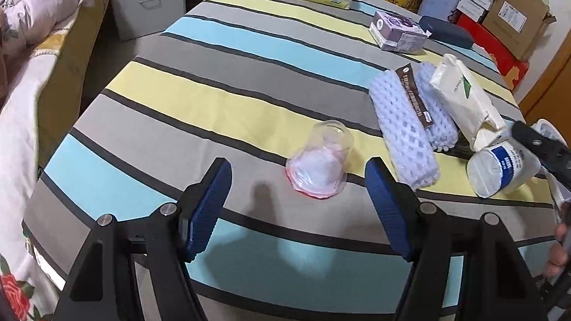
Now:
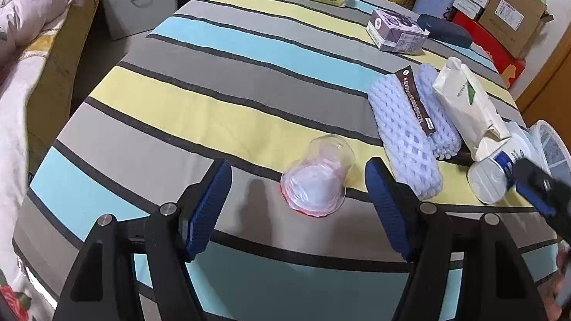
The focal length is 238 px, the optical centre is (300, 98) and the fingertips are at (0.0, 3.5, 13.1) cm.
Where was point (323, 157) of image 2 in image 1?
[326, 141]
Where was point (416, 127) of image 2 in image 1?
[412, 118]
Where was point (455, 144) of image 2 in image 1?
[452, 135]
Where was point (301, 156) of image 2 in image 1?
[305, 143]
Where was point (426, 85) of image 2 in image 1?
[425, 82]
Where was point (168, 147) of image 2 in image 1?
[181, 133]
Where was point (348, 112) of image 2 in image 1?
[349, 105]
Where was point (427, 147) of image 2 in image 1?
[423, 136]
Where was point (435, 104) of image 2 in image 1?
[433, 99]
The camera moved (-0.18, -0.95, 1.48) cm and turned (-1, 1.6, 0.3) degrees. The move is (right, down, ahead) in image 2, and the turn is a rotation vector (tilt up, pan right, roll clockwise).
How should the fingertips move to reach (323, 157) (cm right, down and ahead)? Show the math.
Same point in image 1: (326, 141)
Lens distortion: small
With the camera's turn undone = (326, 141) rotated by (1, -1.6, -0.3) degrees = (319, 136)
Disparity in y = 136 − 157 = -21 px
Pixels from centre = 136 − 98 = 38 px
Depth = (focal length × move down − pixels from centre × move ahead) ÷ disparity = (238 × (-0.95) − 38 × 1.48) ÷ (-21) = (-226.1 − 56.24) ÷ (-21) = -282.34 ÷ (-21) = 13.4 cm
Right of the camera = (x − centre x) × depth ÷ focal length = (323 − 300) × 13.4 ÷ 238 = 1.3 cm
Down from the camera = (y − centre y) × depth ÷ focal length = (157 − 98) × 13.4 ÷ 238 = 3.3 cm
From the fingertips = (right, down, depth) − fingertips = (1.3, 3.3, 13.4) − (0.0, 3.5, 13.1) = (1.3, -0.2, 0.3) cm
Would the fingertips close on that exact spot? yes
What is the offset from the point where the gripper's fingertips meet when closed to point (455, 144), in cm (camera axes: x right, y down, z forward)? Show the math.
Same point in image 1: (452, 135)
Lens distortion: too large to triangulate
Depth by eye ≈ 17.5 cm
Right of the camera ≈ 13.6 cm
Down from the camera ≈ 4.0 cm
From the fingertips = (right, down, depth) − fingertips = (13.6, 4.0, 17.5) − (0.0, 3.5, 13.1) = (13.6, 0.5, 4.4) cm
Would the fingertips close on that exact spot? no
